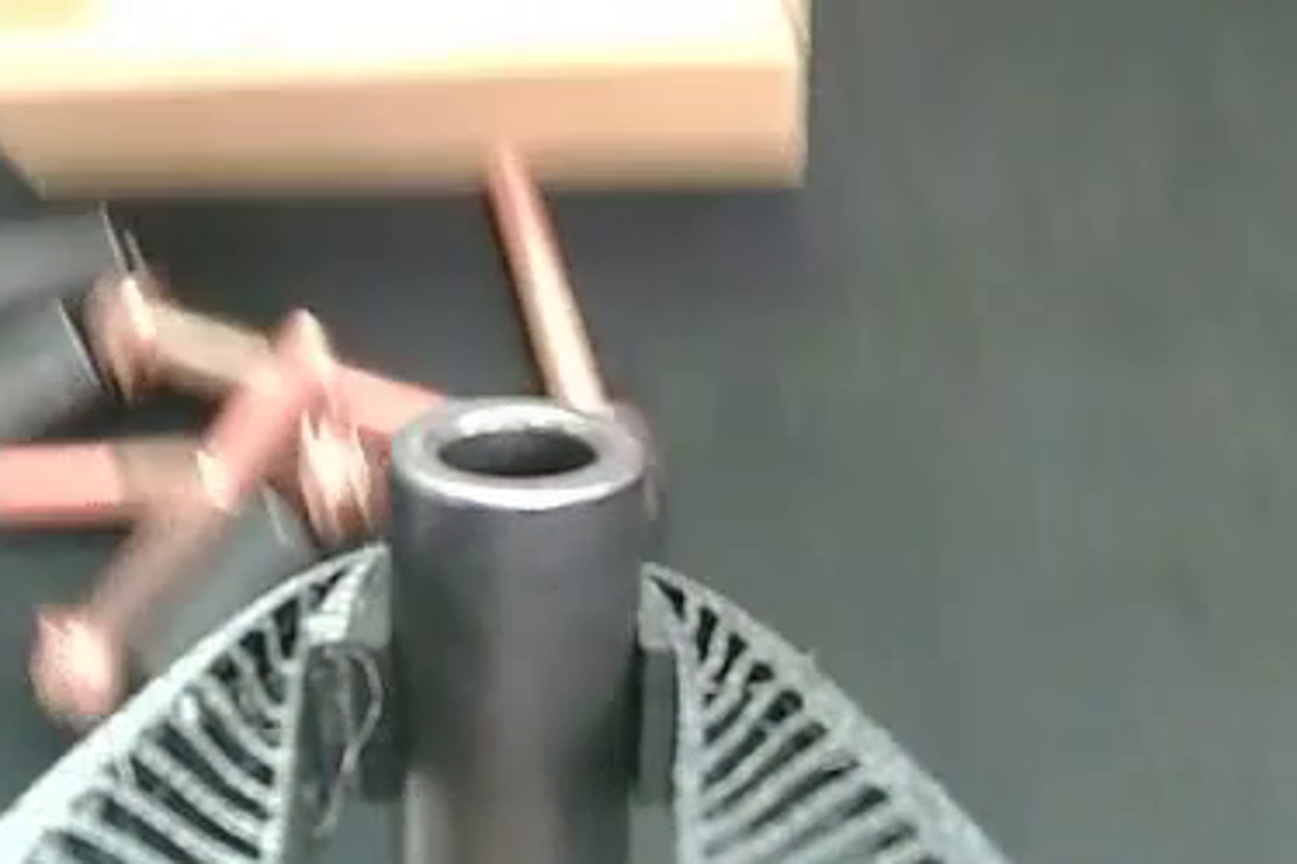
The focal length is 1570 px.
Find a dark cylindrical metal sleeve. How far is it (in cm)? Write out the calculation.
Location: (514, 494)
Edge pixels: (397, 664), (632, 664)
Span in pixels = 632 - 397 = 235 px
True span ~ 1.8 cm
Depth = focal length * true span / span in pixels = 1570 * 1.8 / 235 = 12.0 cm
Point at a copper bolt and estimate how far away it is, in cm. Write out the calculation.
Location: (261, 418)
Edge pixels: (48, 705), (313, 320)
Span in pixels = sqrt((313 - 48)**2 + (705 - 320)**2) = 467 px
True span ~ 8.4 cm
Depth = focal length * true span / span in pixels = 1570 * 8.4 / 467 = 28.2 cm
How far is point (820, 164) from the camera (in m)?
0.31
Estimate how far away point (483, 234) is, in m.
0.32
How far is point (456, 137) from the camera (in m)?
0.31
